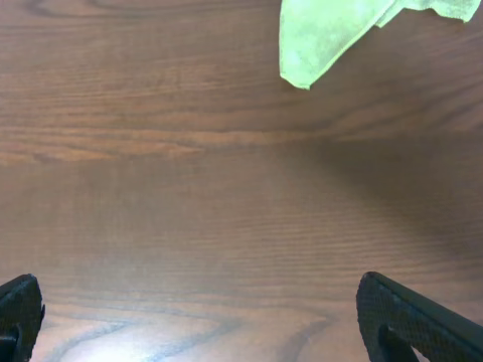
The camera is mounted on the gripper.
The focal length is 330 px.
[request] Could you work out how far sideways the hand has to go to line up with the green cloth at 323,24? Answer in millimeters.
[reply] right: 147
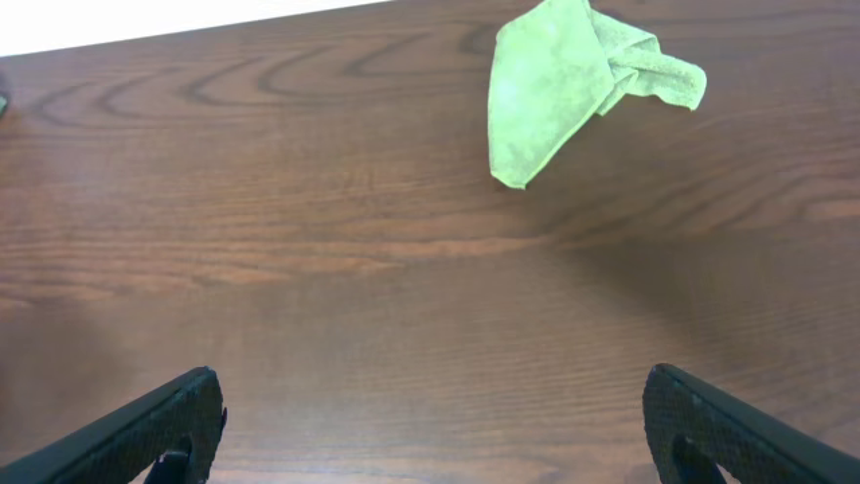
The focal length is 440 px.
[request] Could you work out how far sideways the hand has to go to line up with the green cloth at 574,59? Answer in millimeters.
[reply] right: 143
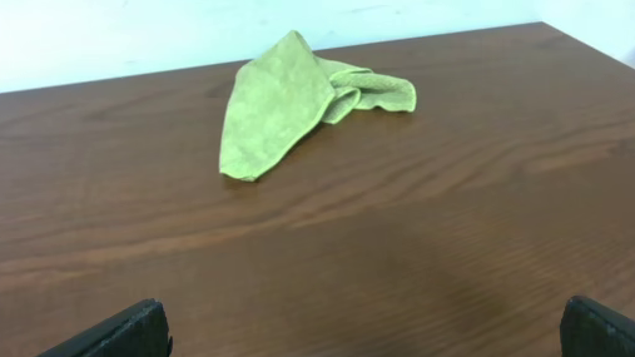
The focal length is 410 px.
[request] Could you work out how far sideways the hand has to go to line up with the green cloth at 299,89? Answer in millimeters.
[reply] left: 66
